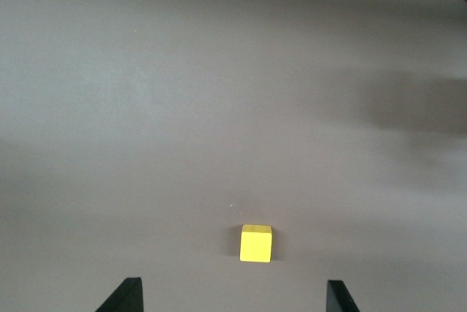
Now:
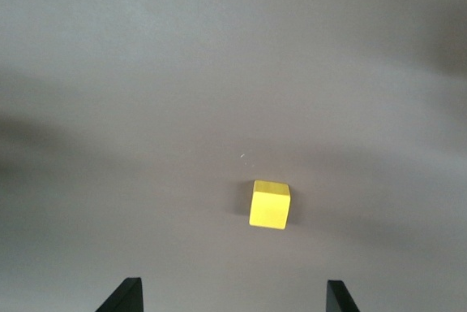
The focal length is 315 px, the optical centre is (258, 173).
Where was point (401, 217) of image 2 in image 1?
[368, 246]
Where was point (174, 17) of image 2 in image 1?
[175, 105]
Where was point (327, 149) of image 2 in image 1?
[299, 194]
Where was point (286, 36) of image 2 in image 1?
[258, 112]
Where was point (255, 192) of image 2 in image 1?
[243, 232]
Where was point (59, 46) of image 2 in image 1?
[89, 132]
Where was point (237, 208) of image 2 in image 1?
[229, 249]
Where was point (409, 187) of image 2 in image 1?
[370, 220]
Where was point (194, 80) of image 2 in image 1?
[190, 149]
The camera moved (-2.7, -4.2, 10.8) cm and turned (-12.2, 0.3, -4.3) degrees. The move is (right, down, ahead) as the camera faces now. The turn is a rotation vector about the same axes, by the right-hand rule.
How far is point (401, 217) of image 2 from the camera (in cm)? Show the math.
Match in image 1: (368, 246)
Lens distortion: small
With the camera's turn undone = (368, 246) rotated by (12.2, -0.3, 4.3) degrees = (360, 185)
Shift in x = 360 - 401 = -41 px
Pixels from centre = 360 - 258 = 102 px
Depth = (focal length * move right - pixels from centre * move ahead) / shift = (315 * (-2.7) - 102 * 10.8) / (-41) = (-850.5 - 1101.6) / (-41) = -1952.1 / (-41) = 47.6 cm
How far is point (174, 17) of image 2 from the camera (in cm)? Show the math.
Match in image 1: (175, 105)
Lens distortion: small
With the camera's turn undone = (175, 105) rotated by (12.2, -0.3, 4.3) degrees = (175, 23)
Shift in y = 23 - 17 = 6 px, too small to triangulate
Estimated depth ~ 39.6 cm
